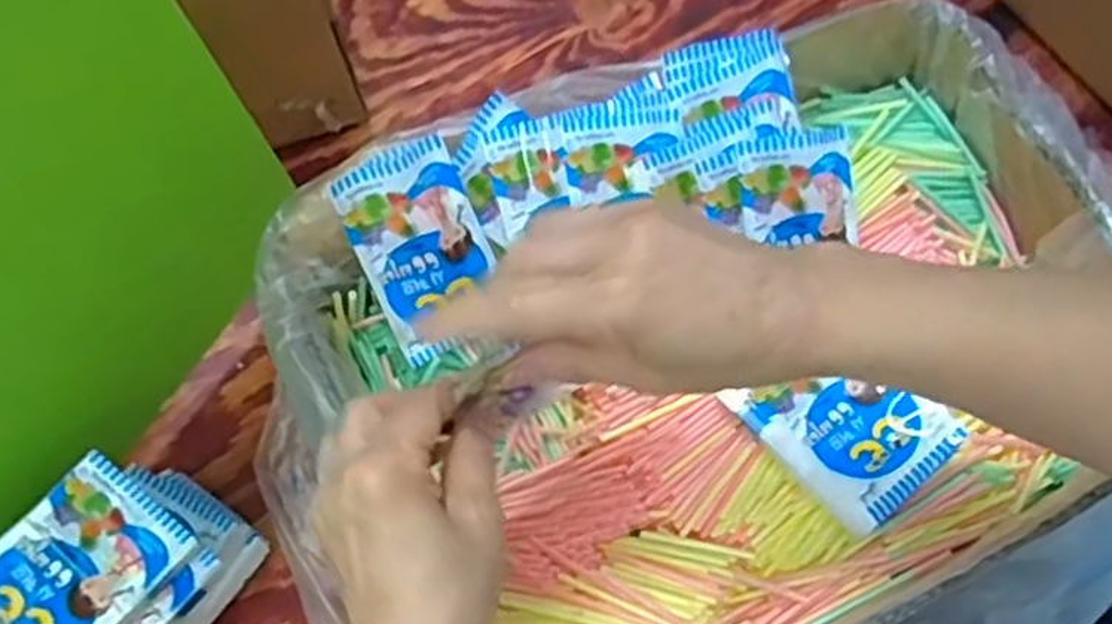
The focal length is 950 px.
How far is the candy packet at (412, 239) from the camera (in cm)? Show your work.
Edges: (363, 158), (452, 353)
Real span ~ 10.9 cm
Span in the image = sqrt((452 - 363)**2 + (353 - 158)**2) = 214 px
Distance from the camera = focal length * real span / span in the image = 950 * 10.9 / 214 = 48.4 cm
